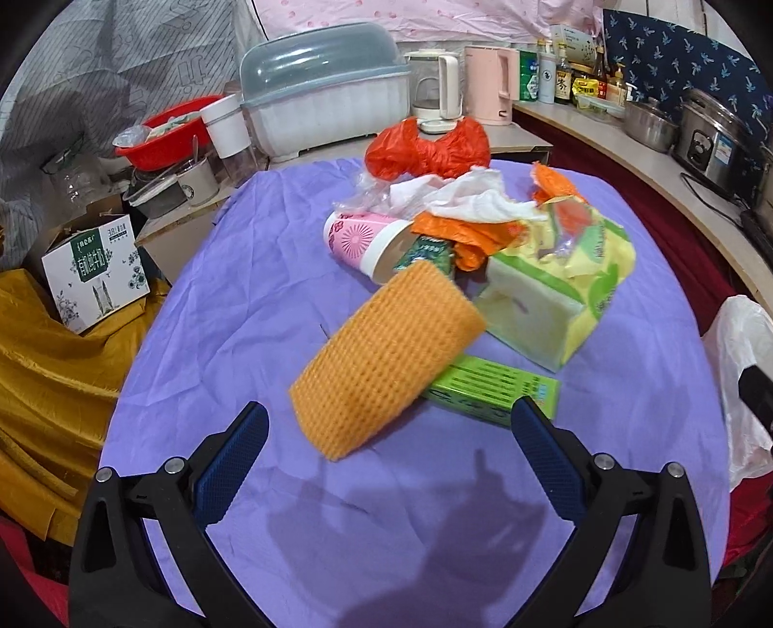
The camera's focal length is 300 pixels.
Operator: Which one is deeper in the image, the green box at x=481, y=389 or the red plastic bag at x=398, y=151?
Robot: the red plastic bag
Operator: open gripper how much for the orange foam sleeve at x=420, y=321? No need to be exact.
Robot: 6cm
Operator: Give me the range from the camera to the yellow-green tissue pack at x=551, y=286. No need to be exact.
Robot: 17cm
